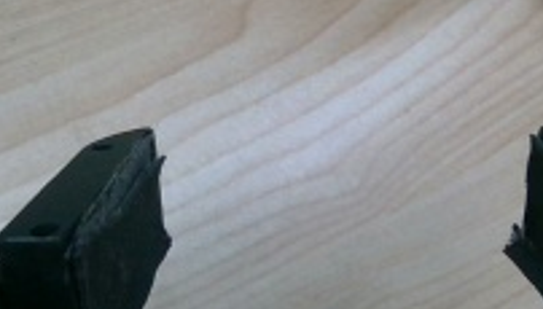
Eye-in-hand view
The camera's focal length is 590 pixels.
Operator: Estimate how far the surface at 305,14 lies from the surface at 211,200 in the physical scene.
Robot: They're about 7.2 centimeters apart.
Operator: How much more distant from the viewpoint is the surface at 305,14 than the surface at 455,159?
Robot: Roughly 2.7 centimeters farther from the camera.
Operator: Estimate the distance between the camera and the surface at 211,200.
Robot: Its depth is about 15.5 centimeters.
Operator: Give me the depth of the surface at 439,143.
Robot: 16.5 centimeters.
